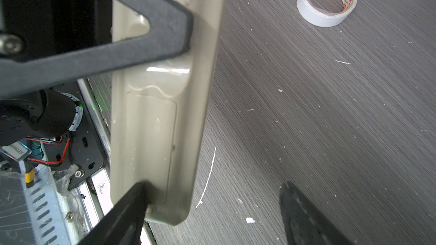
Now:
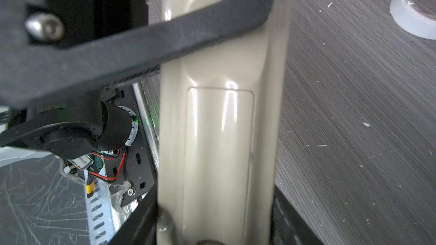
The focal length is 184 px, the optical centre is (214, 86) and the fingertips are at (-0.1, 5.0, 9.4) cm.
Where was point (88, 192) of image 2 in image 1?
[28, 182]
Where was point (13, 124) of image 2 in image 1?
out of view
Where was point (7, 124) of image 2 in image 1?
out of view
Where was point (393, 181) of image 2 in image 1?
[297, 128]
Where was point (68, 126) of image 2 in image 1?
[1, 104]
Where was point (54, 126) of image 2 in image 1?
out of view
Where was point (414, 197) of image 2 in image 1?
[308, 137]
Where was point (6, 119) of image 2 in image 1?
out of view
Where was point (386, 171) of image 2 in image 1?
[292, 122]
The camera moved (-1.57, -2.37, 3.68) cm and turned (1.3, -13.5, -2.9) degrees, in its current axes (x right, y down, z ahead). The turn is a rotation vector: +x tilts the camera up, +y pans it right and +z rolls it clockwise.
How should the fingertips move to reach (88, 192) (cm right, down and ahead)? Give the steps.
In image 1: (28, 182)
Lens distortion: small
With the camera's turn undone = (28, 182) rotated by (-1.3, 13.5, 2.9) degrees = (95, 163)
Parallax in y = 163 − 192 = -29 px
Pixels from centre = 163 − 86 = 77 px
Depth = (focal length × move down − pixels from centre × move ahead) / parallax = (184 × (-2.37) − 77 × 3.68) / (-29) = (-436.08 − 283.36) / (-29) = -719.44 / (-29) = 24.8 cm
Right of the camera ≈ -16.9 cm
Down from the camera ≈ 13.5 cm
From the fingertips = (right, down, depth) − fingertips = (-16.9, 13.5, 24.8) − (-0.1, 5.0, 9.4) = (-16.8, 8.5, 15.4) cm
Between the fingers? no
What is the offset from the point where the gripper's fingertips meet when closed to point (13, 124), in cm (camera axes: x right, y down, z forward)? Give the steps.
In image 1: out of view, so can't triangulate
Estimated depth ≈ 17.4 cm
Right of the camera ≈ -19.0 cm
Down from the camera ≈ 3.4 cm
From the fingertips = (right, down, depth) − fingertips = (-19.0, 3.4, 17.4) − (-0.1, 5.0, 9.4) = (-18.9, -1.6, 8.0) cm
Between the fingers? no
